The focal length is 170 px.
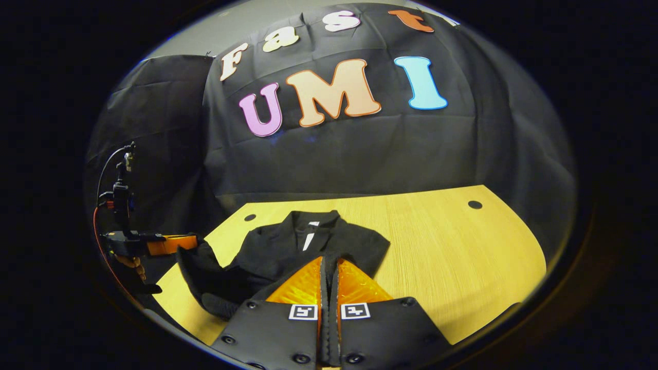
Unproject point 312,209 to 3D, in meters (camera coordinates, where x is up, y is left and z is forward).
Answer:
(-0.036, 0.049, 0.629)

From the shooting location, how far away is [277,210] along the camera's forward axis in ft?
2.218

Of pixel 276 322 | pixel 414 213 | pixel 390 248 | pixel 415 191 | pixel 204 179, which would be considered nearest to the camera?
pixel 276 322

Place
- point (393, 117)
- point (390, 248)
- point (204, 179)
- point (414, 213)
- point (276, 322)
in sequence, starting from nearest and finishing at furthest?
1. point (276, 322)
2. point (390, 248)
3. point (414, 213)
4. point (393, 117)
5. point (204, 179)

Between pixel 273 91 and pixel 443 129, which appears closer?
pixel 443 129

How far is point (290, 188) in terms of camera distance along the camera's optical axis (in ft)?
2.953

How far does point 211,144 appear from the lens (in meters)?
0.900

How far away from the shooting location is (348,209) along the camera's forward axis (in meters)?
0.582

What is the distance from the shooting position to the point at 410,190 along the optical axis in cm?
67.6

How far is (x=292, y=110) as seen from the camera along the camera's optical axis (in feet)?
2.218

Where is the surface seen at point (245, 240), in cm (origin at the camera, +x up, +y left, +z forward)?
(-13.5, 24.7, 46.4)

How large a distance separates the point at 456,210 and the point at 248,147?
1038 mm

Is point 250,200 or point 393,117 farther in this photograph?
point 250,200

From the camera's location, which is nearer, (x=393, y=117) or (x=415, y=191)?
(x=393, y=117)

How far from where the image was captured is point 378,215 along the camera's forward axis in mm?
516

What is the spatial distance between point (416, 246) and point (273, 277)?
338mm

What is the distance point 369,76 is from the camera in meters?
0.494

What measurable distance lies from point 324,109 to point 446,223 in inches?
26.62

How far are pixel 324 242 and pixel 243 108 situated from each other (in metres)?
0.895

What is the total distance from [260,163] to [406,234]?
2.718 ft

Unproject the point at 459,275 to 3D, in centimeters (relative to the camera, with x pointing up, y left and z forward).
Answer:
(-16.8, -26.7, 22.5)

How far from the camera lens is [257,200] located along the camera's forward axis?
1.015 metres

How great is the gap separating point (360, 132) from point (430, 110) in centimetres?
31.8
